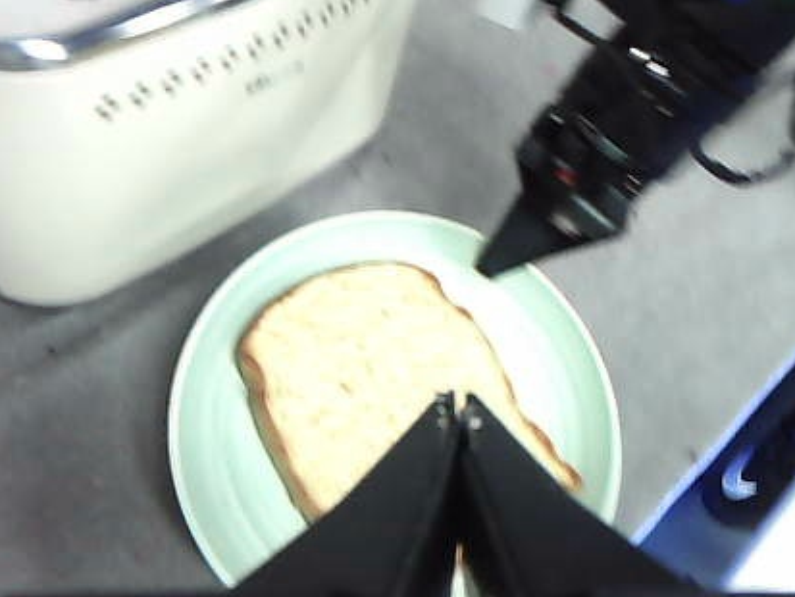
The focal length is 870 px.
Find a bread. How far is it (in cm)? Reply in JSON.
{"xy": [347, 359], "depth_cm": 40.3}
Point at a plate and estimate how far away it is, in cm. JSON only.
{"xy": [235, 503], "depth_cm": 38.8}
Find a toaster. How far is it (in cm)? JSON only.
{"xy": [99, 70], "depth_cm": 30.6}
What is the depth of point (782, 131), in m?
0.652
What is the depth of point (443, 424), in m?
0.118
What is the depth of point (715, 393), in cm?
49.9
